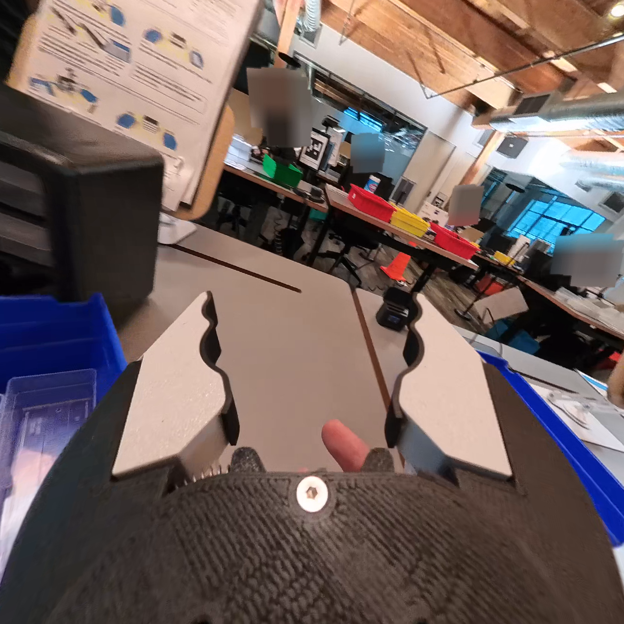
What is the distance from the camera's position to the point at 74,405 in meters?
0.26

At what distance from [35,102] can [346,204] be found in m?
1.71

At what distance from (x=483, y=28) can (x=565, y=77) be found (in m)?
1.61

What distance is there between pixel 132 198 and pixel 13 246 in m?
0.10

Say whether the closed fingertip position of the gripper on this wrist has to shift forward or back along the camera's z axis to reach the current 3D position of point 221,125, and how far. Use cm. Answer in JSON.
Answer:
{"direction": "forward", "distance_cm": 33.8}

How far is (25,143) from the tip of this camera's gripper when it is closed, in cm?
22.7

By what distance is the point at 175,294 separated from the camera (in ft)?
1.48

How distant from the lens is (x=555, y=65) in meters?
4.11

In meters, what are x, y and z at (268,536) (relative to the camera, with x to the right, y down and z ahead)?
(-0.007, 0.038, 0.044)

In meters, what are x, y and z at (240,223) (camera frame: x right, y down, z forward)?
(-0.655, -0.817, 2.417)

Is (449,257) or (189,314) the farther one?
(449,257)

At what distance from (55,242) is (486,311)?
10.920ft

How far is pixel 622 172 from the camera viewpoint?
4.74 meters

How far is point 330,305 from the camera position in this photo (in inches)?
25.38

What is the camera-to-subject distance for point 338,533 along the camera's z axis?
4.5 centimetres

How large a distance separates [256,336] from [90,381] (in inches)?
8.83

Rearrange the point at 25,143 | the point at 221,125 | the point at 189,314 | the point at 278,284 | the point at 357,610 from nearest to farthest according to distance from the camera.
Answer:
the point at 357,610 < the point at 189,314 < the point at 25,143 < the point at 221,125 < the point at 278,284

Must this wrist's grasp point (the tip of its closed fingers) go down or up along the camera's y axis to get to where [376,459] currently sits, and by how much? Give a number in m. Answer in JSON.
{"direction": "down", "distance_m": 0.047}

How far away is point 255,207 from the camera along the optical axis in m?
2.03

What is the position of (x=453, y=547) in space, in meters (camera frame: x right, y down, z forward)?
(0.023, 0.039, 0.043)

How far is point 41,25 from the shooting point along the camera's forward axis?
16.63 inches

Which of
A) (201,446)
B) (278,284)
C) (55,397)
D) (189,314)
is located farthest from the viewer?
(278,284)

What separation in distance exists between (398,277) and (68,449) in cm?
378.6

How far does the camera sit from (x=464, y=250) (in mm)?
1953

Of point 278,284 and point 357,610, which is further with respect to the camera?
point 278,284

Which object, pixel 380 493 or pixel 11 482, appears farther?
pixel 11 482

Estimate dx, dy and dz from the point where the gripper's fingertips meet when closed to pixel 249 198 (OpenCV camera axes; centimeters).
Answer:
(-49.3, -88.3, 191.1)
